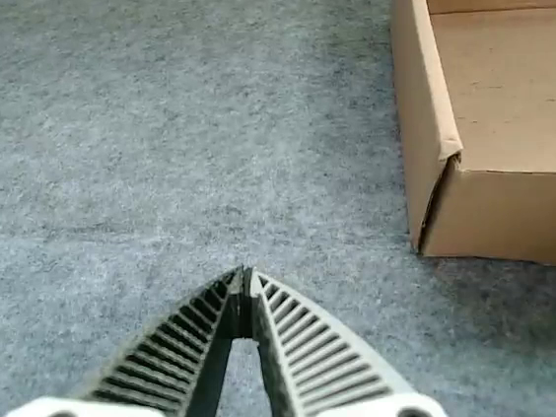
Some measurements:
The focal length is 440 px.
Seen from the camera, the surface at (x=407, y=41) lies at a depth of 201 millimeters.
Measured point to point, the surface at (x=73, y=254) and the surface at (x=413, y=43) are 177 millimeters apart.
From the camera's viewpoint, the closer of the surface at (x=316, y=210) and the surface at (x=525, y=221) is the surface at (x=525, y=221).
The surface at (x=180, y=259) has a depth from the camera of 199 millimeters.
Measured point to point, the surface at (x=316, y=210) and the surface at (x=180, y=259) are 66 millimeters apart.
